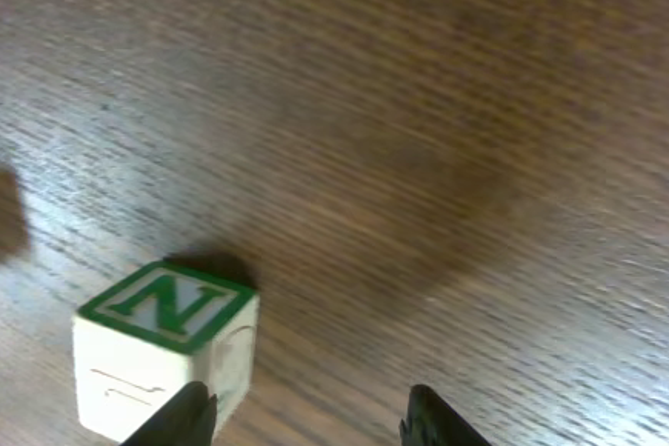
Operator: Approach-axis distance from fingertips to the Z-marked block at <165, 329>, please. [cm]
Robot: 1.2 cm
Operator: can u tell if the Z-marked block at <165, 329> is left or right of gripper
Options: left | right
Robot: left
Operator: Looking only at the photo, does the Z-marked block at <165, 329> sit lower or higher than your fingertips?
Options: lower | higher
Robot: higher
